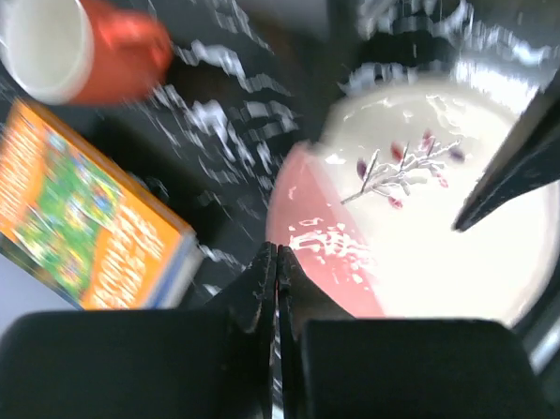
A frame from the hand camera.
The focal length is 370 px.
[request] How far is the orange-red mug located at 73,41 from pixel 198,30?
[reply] 104 millimeters
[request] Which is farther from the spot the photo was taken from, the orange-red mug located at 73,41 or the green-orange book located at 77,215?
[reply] the green-orange book
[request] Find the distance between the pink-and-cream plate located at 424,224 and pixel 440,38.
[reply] 141 millimeters
